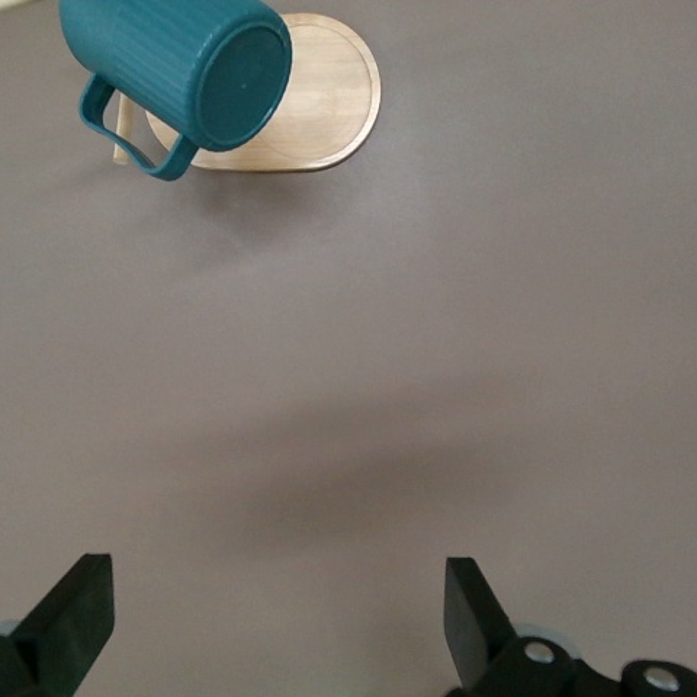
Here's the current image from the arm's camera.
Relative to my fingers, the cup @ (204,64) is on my left.
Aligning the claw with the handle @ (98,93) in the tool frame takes 119 mm to the left and 201 mm up.
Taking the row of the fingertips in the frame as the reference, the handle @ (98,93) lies above it.
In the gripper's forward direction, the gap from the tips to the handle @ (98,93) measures 183 mm.
